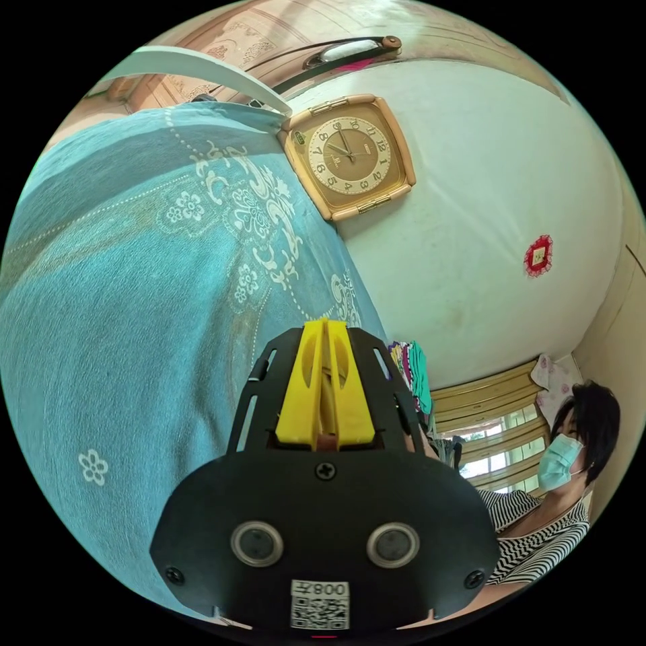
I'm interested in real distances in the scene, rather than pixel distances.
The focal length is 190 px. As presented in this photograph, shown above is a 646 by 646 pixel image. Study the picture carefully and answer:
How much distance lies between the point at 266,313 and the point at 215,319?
0.282 feet

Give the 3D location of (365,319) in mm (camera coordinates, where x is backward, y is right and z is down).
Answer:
(-798, 168, -35)

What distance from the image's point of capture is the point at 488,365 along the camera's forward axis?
4.931 feet

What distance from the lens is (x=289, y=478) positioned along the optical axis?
0.04 meters

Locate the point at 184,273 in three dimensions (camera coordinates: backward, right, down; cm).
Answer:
(-15.0, -14.0, -5.3)

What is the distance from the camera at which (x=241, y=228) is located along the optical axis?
0.24 meters

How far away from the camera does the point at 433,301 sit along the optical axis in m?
1.02

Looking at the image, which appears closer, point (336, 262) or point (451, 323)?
point (336, 262)

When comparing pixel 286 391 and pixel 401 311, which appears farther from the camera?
pixel 401 311

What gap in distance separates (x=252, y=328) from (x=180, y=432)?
0.471 feet

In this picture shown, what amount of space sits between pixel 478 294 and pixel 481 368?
1.13 m

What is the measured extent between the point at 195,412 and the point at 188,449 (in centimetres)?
3.4

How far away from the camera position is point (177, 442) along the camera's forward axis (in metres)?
0.10

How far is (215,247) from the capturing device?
0.19 meters

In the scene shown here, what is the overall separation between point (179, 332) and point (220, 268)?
0.307 ft

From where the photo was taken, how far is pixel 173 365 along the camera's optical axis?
0.12m

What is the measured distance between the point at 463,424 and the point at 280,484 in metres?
2.30

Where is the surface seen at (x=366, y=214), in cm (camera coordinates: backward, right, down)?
(-70.7, 16.9, -47.6)

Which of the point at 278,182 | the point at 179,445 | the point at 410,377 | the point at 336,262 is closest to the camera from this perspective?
the point at 179,445

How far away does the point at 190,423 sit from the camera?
0.12 meters

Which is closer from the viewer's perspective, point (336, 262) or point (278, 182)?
point (278, 182)

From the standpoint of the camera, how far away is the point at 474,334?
47.33 inches

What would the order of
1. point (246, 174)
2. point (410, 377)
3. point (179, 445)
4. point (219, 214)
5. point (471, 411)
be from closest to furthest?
point (179, 445)
point (219, 214)
point (246, 174)
point (410, 377)
point (471, 411)
